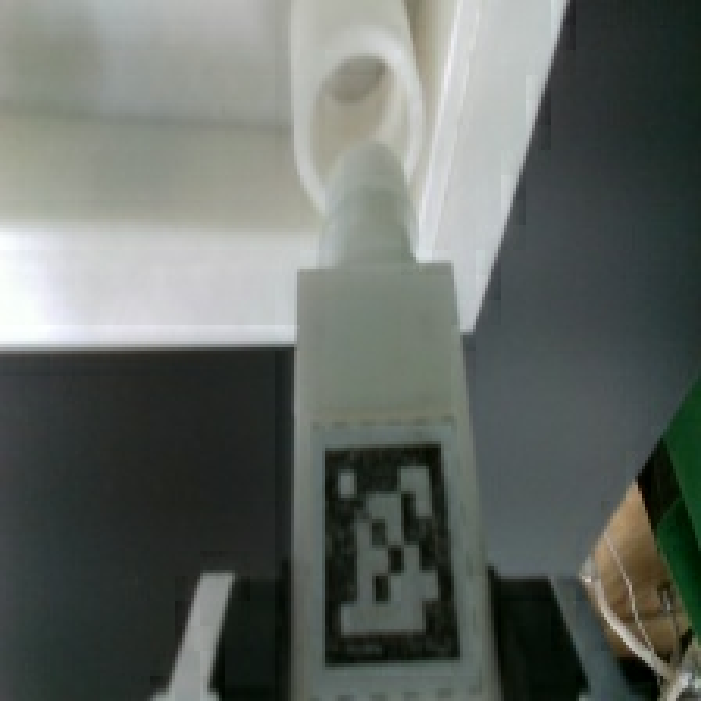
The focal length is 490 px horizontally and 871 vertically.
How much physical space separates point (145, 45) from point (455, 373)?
0.339 ft

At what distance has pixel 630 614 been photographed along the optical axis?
2.461 metres

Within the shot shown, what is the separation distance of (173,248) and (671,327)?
214mm

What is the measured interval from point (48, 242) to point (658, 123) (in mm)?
191

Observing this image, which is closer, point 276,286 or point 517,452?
point 276,286

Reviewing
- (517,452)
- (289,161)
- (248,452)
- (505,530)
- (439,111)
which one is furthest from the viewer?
(505,530)

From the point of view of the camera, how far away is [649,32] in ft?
0.512

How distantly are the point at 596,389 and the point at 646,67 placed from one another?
0.335 ft

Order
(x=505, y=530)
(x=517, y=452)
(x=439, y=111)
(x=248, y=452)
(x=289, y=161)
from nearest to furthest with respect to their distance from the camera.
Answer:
1. (x=439, y=111)
2. (x=289, y=161)
3. (x=248, y=452)
4. (x=517, y=452)
5. (x=505, y=530)

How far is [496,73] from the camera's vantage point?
121 millimetres

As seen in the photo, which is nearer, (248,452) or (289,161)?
(289,161)

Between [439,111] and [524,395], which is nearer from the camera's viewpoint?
[439,111]

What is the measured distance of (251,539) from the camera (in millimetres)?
259

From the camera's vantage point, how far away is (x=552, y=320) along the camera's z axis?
0.212 metres

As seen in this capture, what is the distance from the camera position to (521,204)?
0.180 meters

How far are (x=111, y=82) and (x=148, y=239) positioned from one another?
3.0 centimetres

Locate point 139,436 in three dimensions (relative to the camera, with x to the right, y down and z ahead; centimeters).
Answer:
(-9.2, 2.2, 21.0)

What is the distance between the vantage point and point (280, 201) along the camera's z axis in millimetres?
140

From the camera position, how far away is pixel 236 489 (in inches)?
9.33

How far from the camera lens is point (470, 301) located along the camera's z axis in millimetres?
156

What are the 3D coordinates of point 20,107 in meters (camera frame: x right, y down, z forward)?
(-0.093, -0.037, 0.137)

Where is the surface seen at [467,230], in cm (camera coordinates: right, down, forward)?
(3.2, -1.9, 14.2)

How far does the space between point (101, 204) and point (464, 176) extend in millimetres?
96
